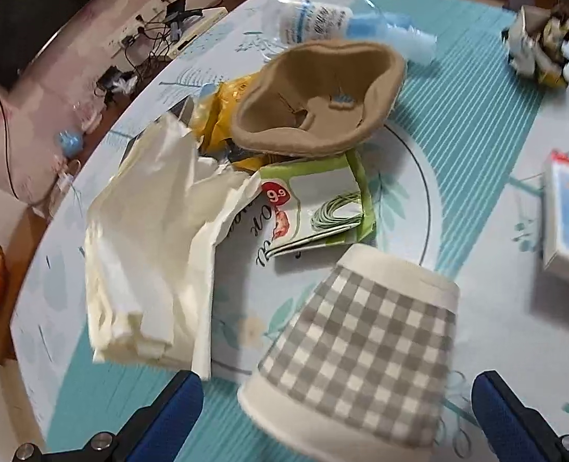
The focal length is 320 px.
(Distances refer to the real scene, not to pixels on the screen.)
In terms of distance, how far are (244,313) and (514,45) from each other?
26.6 cm

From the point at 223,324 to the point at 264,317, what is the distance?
3.0cm

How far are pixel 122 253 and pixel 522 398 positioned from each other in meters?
0.224

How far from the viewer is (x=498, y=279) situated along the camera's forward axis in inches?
5.62

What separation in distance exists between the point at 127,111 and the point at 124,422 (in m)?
0.392

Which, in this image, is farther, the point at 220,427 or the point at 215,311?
the point at 215,311

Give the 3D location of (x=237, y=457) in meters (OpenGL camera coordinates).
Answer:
(-0.034, -0.135, -0.159)

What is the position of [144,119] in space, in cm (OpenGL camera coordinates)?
(-18.0, 14.6, -36.4)

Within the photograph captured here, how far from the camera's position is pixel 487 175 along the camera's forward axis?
16.9cm

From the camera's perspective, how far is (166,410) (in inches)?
3.40

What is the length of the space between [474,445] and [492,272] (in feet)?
0.309

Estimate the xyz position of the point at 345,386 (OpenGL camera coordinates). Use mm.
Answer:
(24, -64, -119)

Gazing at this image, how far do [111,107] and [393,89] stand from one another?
140.8cm

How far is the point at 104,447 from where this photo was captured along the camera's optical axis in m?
0.063

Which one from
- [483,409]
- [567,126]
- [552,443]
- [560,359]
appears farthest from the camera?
[567,126]

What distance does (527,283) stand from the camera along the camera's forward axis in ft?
0.442

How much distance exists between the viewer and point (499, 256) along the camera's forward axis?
147 mm

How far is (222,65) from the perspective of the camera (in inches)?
13.48

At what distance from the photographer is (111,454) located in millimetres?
61

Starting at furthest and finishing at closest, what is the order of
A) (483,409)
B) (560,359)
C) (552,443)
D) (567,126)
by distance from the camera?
(567,126) > (560,359) > (483,409) > (552,443)

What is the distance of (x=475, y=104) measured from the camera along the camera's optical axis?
193 mm

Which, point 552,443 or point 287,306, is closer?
point 552,443

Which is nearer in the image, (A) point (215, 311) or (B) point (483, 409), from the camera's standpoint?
(B) point (483, 409)
